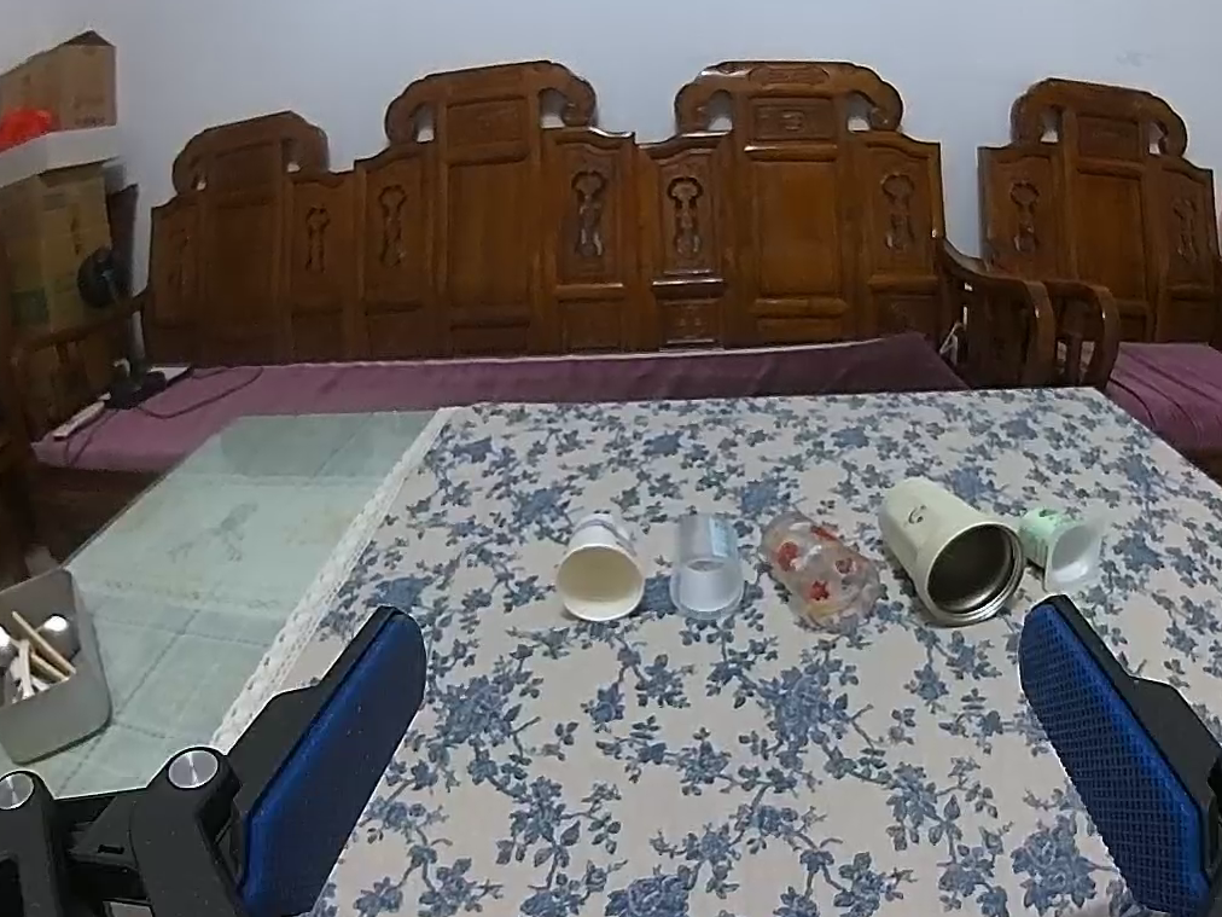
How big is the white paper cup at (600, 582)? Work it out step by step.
True span ~ 8.5 cm
Opposite edges: (577, 524), (615, 620)
Apparent span = sqrt((615 - 577)**2 + (620 - 524)**2) = 103 px
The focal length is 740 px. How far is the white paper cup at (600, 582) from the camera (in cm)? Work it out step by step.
Depth = focal length * true span / apparent span = 740 * 8.5 / 103 = 61.1 cm
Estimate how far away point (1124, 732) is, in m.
0.078
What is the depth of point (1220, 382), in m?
1.328
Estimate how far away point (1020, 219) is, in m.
1.653
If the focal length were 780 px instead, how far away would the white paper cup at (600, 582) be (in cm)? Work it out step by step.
Depth = focal length * true span / apparent span = 780 * 8.5 / 103 = 64.4 cm
